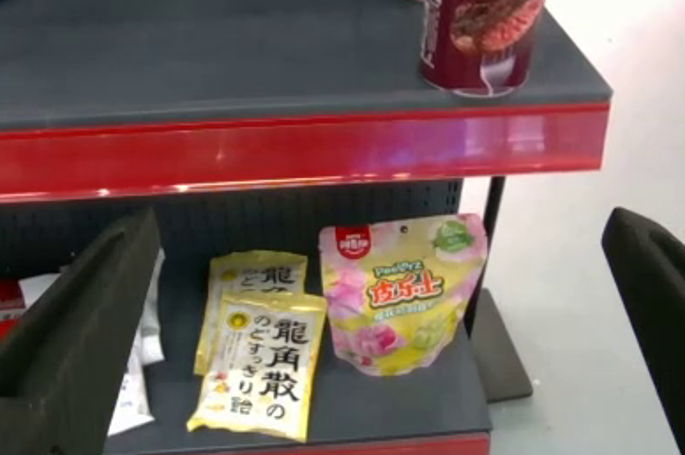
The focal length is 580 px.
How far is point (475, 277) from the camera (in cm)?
63.3
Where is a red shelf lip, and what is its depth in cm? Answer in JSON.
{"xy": [36, 166], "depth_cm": 32.5}
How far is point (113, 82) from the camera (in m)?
0.355
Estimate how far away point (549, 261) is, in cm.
148.4
